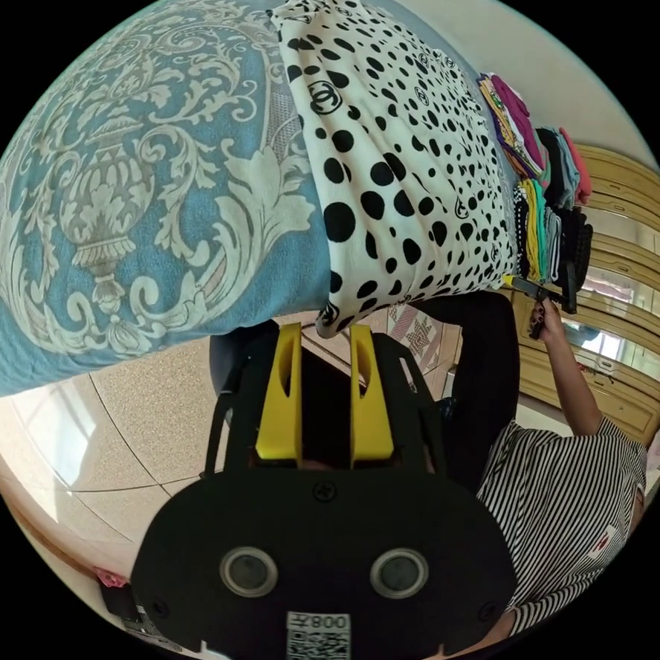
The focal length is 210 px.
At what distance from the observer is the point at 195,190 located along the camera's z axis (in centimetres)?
14.5

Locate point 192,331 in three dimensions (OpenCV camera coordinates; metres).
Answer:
(-0.142, 0.000, 0.189)

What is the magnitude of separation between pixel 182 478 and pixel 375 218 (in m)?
1.716

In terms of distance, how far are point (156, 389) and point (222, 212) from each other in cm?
111.1

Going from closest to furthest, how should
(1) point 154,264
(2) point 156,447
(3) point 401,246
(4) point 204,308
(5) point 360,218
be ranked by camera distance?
(1) point 154,264, (4) point 204,308, (5) point 360,218, (3) point 401,246, (2) point 156,447

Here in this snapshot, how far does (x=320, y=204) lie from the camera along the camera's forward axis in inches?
7.90

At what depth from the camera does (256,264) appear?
7.42 inches

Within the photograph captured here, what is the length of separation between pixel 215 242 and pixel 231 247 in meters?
0.015

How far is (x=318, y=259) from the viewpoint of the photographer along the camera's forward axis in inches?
8.77

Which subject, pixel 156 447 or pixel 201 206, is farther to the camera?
pixel 156 447

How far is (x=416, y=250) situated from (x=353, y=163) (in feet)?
0.469

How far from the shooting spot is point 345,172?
20.4 cm

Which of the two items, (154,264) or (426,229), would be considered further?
(426,229)

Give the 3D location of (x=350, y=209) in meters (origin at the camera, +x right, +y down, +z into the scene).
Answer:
(0.023, -0.130, 0.205)

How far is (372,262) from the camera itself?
0.781ft

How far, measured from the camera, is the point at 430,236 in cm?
28.8

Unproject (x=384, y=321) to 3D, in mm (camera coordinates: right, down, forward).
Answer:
(416, -67, 1567)

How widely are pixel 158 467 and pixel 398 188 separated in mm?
1698

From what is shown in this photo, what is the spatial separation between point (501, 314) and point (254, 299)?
2.839ft

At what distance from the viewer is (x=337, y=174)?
191 millimetres

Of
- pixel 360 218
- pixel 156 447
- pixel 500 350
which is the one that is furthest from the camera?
pixel 156 447

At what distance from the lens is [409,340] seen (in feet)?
5.998

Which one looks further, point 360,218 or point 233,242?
point 360,218
